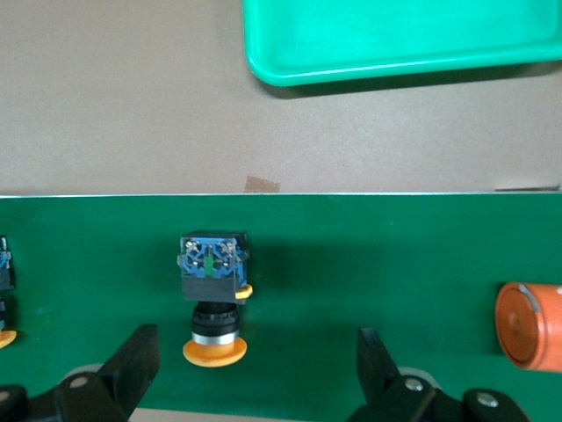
- point column 77, row 193 range from camera: 31 centimetres.
- point column 23, row 356 depth: 25 centimetres.
- point column 16, row 207 z-depth: 24 centimetres.
- point-to-point distance point column 26, row 22–point column 77, row 193: 16 centimetres.
- point column 10, row 102 depth value: 31 centimetres.
- point column 26, row 22 camera range: 31 centimetres.
- depth at point column 125, row 325: 23 centimetres.
